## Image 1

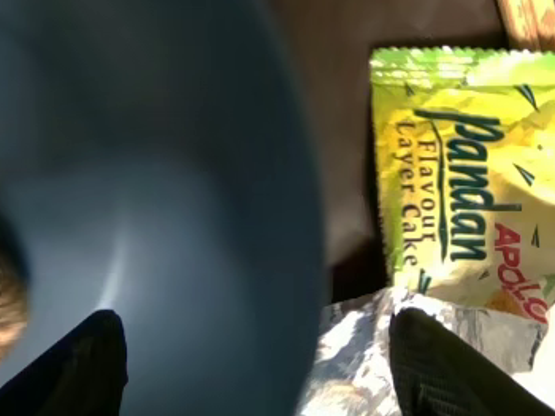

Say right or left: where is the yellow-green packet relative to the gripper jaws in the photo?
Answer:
right
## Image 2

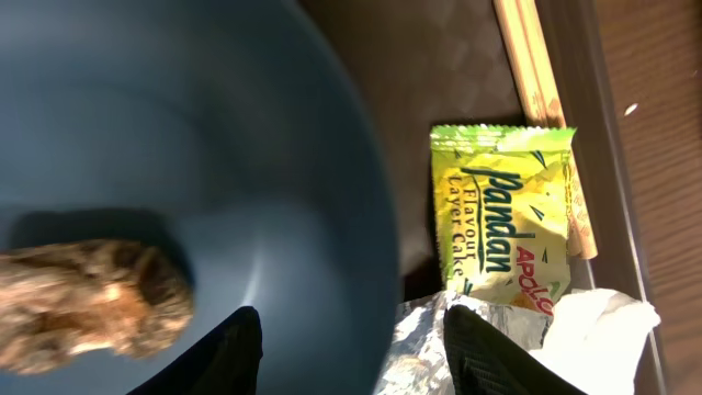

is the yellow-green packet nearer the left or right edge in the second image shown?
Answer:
right
